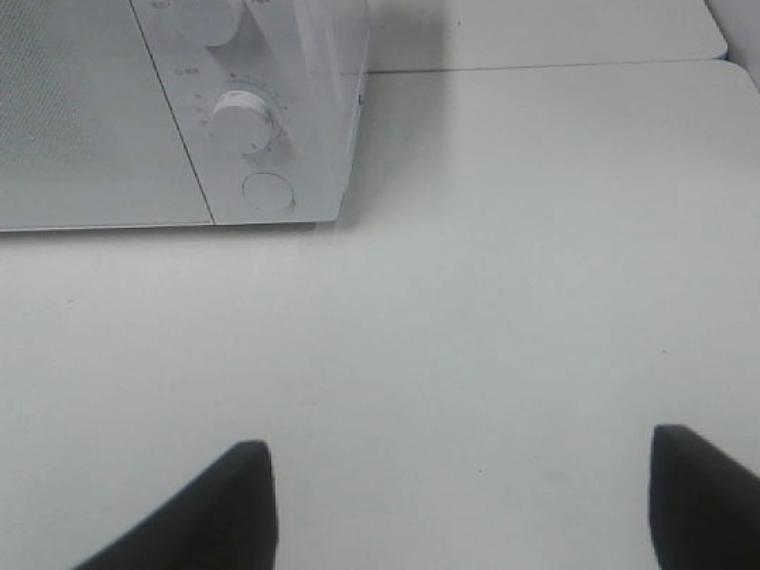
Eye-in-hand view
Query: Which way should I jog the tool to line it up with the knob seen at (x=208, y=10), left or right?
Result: From what I can see, left.
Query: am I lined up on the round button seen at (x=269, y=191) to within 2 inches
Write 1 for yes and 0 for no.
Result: 0
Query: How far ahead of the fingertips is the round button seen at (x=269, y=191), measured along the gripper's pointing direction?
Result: Roughly 15.3 inches ahead of the tips.
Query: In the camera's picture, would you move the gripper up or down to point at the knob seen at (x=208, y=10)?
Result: Camera frame says up.
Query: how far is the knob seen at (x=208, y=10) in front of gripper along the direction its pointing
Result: 12.4 inches forward.
